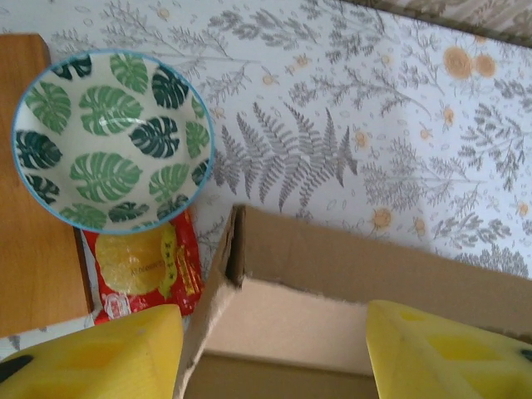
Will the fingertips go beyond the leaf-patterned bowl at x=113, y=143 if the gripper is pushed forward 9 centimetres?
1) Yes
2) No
2) No
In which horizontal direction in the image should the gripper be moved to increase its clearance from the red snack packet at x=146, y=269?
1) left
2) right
2) right
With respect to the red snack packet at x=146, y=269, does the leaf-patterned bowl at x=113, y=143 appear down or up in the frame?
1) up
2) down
1) up
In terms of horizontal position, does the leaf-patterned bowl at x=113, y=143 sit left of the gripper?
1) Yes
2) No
1) Yes
